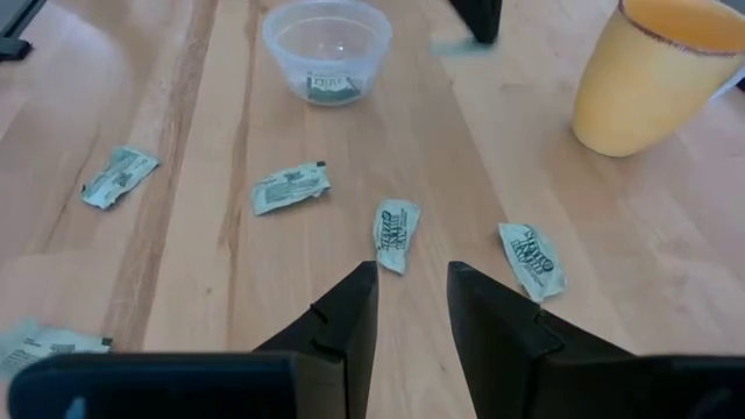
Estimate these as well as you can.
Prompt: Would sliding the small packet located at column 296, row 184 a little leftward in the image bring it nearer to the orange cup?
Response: no

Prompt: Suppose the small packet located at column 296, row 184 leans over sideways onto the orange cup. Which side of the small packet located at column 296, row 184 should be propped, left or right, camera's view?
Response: right

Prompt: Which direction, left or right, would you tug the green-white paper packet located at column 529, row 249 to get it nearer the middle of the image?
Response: left

